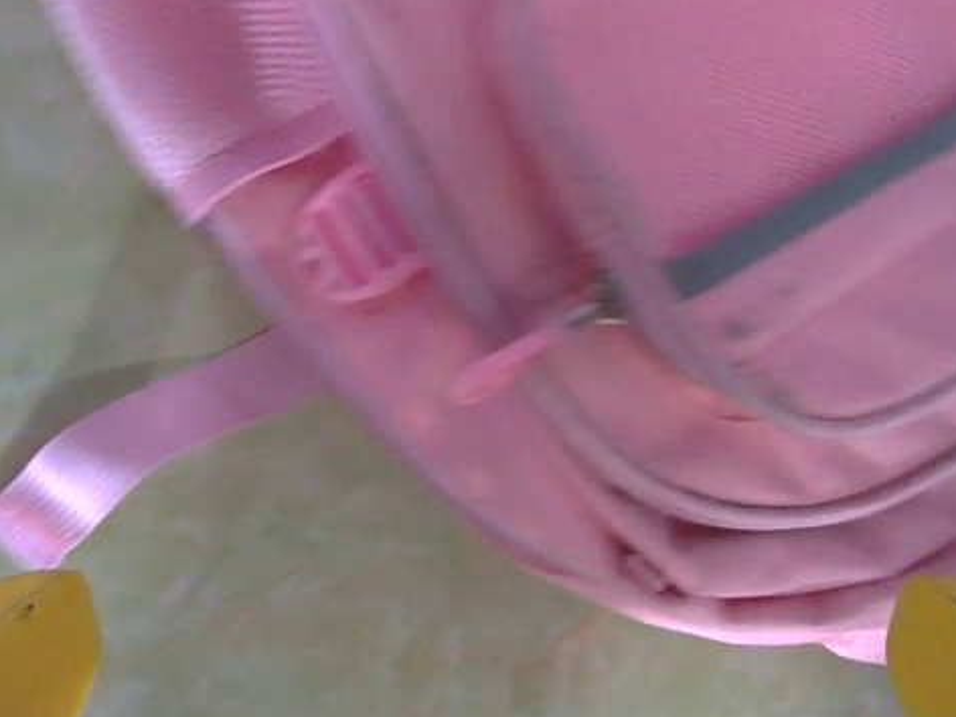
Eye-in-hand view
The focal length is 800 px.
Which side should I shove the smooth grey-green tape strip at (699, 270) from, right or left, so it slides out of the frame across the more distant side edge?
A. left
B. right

B

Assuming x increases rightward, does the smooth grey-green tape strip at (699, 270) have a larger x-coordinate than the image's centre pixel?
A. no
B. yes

B

